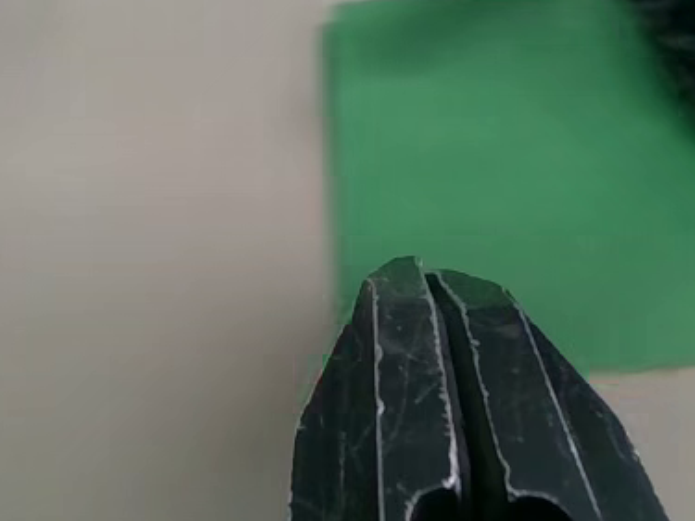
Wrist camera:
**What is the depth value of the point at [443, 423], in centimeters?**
The camera is 6.3 cm from the point at [443, 423].

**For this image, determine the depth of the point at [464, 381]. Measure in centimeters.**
6.8 cm from the camera.

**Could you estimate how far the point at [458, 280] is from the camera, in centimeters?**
Approximately 8.1 cm.

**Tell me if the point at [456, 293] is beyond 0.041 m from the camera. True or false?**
True.

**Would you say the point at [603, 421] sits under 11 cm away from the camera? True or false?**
True.

